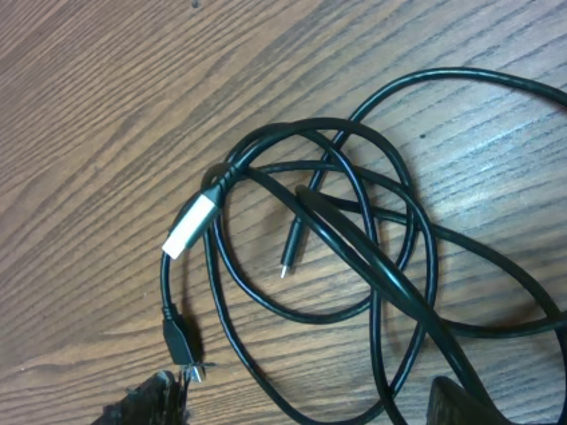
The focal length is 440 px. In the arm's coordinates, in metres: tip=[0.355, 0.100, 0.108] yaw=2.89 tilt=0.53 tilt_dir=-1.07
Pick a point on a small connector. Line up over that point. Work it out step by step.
Small connector: pixel (189, 229)
Spot straight below the gripper: (406, 302)
Offset right in the image ~ -0.072 m
Offset up in the image ~ 0.034 m
Image right, in the arm's axes = (cos(yaw), sin(yaw)) = (cos(2.89), sin(2.89)) = (-0.969, 0.249)
Image up, in the arm's axes = (-sin(yaw), cos(yaw)) = (-0.249, -0.969)
Move = offset right * image right + offset up * image up = -0.072 * (-0.969, 0.249) + 0.034 * (-0.249, -0.969) = (0.061, -0.051) m
New position = tip + move = (0.355, 0.100) + (0.061, -0.051) = (0.416, 0.049) m
Length of the move = sqrt(0.061**2 + (-0.051)**2) = 0.080 m
Lined up before the move (within 0.02 m)? 0.080 >= 0.02, so no
